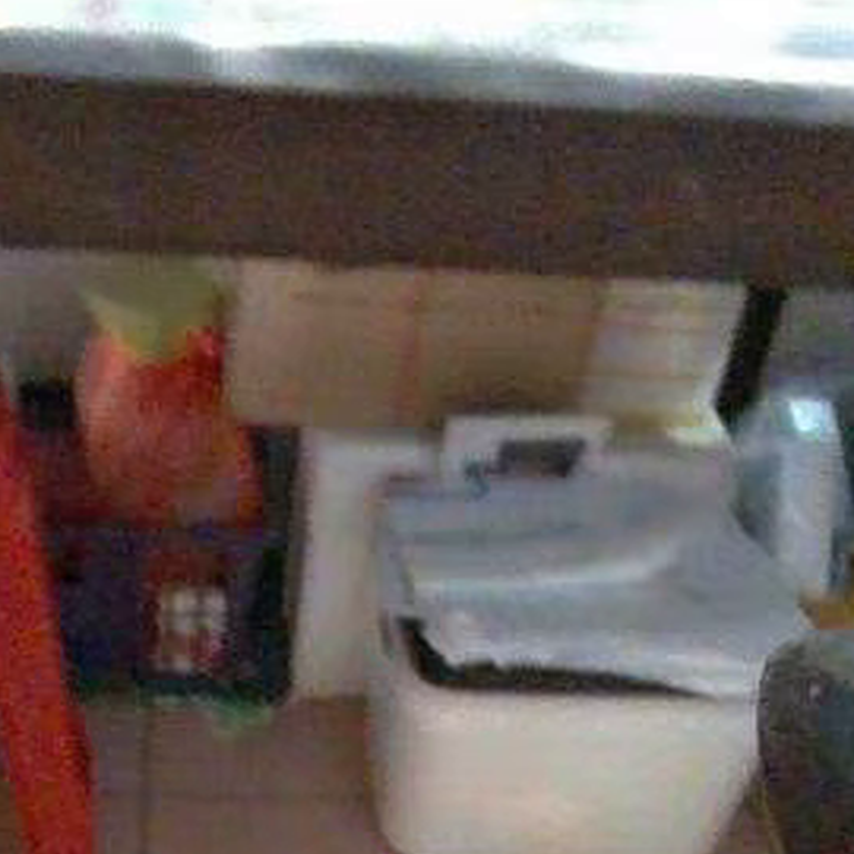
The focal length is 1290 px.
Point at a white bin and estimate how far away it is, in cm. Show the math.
Location: (491, 776)
Edge pixels: (372, 733), (733, 814)
Apparent size = sqrt((733 - 372)^2 + (814 - 733)^2) = 370 px
Physical size ≈ 30.2 cm
Depth = focal length * physical size / apparent size = 1290 * 30.2 / 370 = 105.3 cm
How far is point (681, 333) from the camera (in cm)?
110.2
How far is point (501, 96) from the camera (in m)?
0.461
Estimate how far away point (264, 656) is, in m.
1.253
